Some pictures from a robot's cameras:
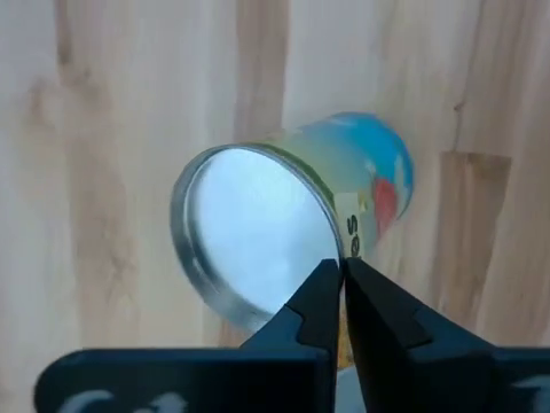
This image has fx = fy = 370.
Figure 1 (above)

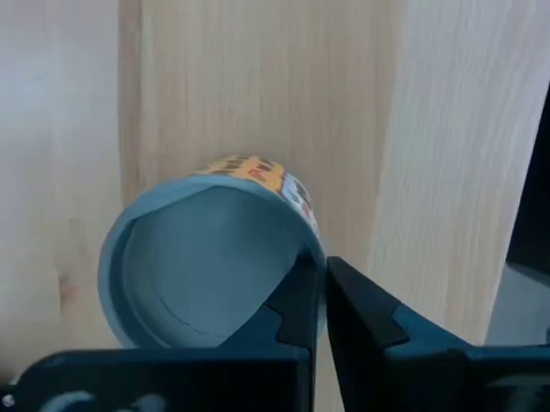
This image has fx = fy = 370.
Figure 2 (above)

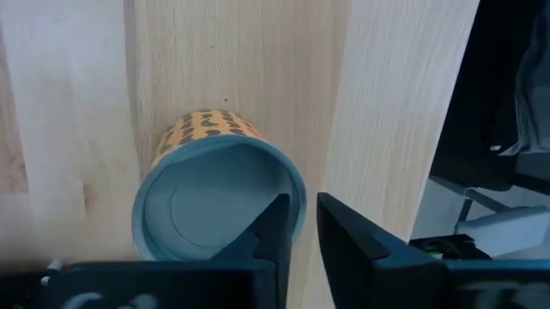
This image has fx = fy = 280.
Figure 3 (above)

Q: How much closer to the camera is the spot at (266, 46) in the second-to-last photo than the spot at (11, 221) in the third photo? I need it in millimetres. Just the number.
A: 118
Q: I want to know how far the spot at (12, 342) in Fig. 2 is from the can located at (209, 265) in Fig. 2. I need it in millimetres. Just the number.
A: 268
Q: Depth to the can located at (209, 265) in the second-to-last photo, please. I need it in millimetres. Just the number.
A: 124
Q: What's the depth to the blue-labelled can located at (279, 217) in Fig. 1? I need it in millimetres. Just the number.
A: 116
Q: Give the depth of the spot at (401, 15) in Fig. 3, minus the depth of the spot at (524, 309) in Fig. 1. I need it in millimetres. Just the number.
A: -60
